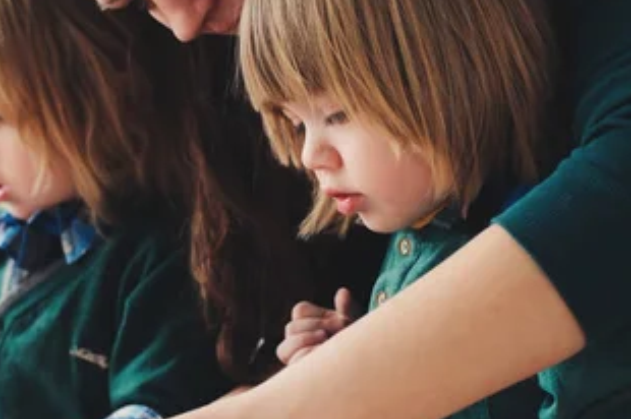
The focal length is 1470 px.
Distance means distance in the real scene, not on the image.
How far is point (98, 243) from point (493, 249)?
63cm

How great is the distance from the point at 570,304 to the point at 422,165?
0.75 ft

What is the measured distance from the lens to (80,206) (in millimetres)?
1455

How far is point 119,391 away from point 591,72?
55 cm

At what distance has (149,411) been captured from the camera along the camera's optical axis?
4.23ft

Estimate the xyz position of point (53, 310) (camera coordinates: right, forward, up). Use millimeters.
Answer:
(-257, 1433, -99)

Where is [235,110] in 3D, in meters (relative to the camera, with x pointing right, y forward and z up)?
(-0.08, 1.43, 0.10)

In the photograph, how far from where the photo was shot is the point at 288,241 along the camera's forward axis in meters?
1.40

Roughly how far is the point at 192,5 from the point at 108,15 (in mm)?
234

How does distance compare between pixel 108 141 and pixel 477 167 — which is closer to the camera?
pixel 477 167

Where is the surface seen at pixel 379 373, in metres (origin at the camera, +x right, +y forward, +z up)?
(0.04, 0.88, -0.10)

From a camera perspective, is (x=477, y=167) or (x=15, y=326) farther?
(x=15, y=326)

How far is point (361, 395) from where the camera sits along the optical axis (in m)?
0.88

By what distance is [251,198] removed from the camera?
140cm

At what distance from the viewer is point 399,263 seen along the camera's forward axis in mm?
1169

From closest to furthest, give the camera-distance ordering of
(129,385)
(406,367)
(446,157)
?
1. (406,367)
2. (446,157)
3. (129,385)

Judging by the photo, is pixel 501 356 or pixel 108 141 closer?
pixel 501 356

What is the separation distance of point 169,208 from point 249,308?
157mm

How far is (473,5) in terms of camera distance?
3.53 feet

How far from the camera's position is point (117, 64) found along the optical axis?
142cm

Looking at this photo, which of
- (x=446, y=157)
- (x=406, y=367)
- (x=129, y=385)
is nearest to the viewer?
(x=406, y=367)

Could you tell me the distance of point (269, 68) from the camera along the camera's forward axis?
43.8 inches

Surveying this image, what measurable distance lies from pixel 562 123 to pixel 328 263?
1.17ft
